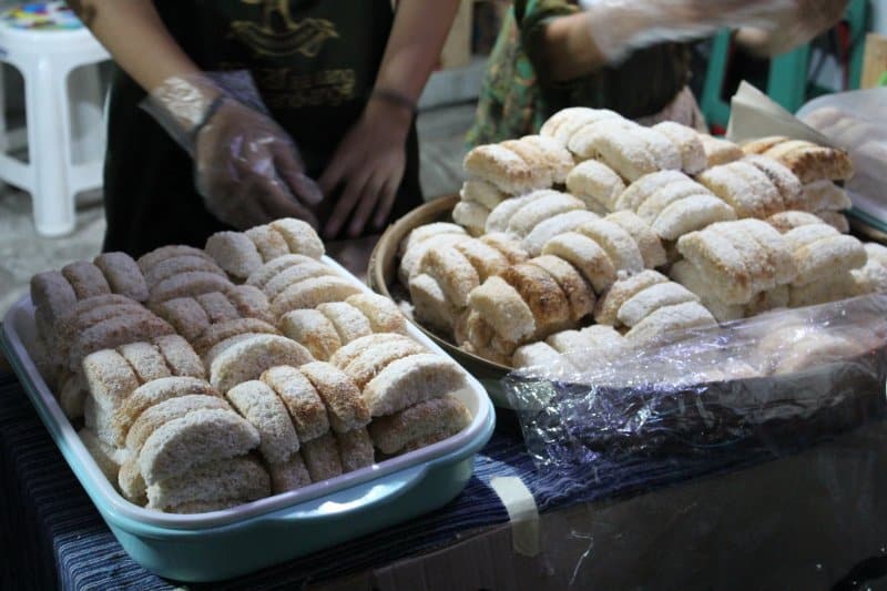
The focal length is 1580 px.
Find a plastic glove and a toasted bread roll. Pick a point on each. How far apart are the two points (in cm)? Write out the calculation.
Plastic glove: pixel (235, 150), depth ≈ 172.0 cm
Toasted bread roll: pixel (211, 487), depth ≈ 127.5 cm
Gap across the image ≈ 31.6 cm
Depth gap = 172.0 - 127.5 = 44.5 cm
Total distance = √(gap across the image² + depth gap²) = √(31.6² + 44.5²) = 54.6 cm
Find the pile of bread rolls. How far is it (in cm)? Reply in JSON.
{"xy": [237, 369], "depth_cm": 134.6}
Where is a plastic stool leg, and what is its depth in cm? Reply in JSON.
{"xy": [49, 149], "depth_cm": 310.4}
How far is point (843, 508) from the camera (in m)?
1.480
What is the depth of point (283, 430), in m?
1.293
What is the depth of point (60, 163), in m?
3.121
